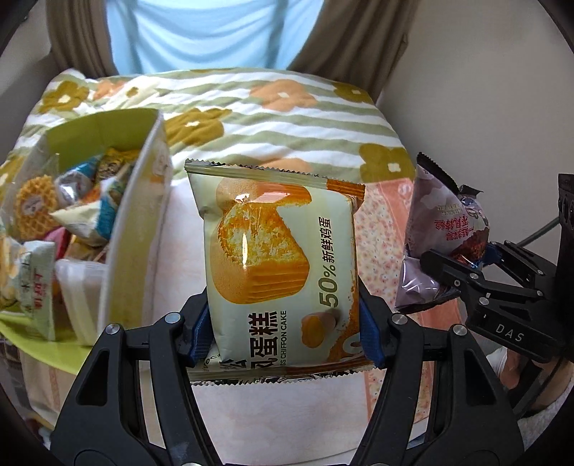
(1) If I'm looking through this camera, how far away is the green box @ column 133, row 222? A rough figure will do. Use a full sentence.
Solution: The depth at the green box @ column 133, row 222 is 7 inches.
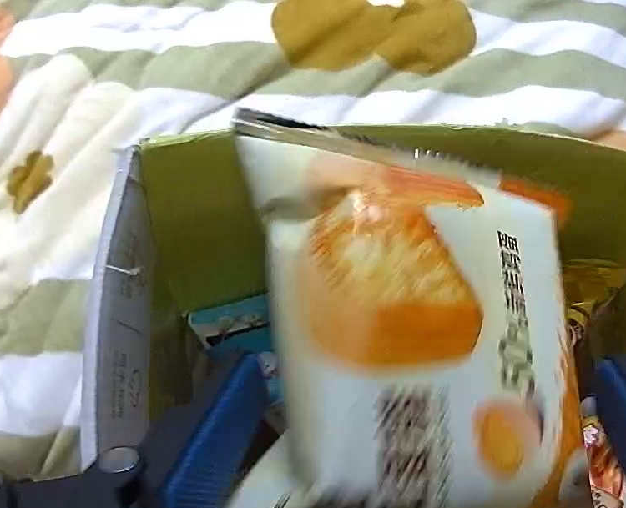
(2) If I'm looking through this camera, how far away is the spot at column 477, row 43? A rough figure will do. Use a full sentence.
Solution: The depth at the spot at column 477, row 43 is 23 inches.
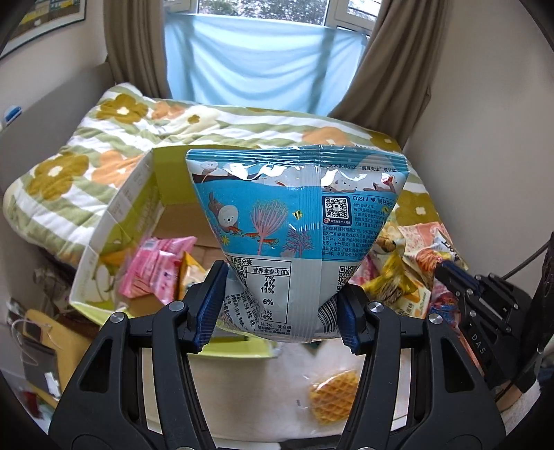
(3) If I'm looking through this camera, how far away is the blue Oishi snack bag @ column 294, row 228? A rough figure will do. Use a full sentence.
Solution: The depth at the blue Oishi snack bag @ column 294, row 228 is 3 inches.
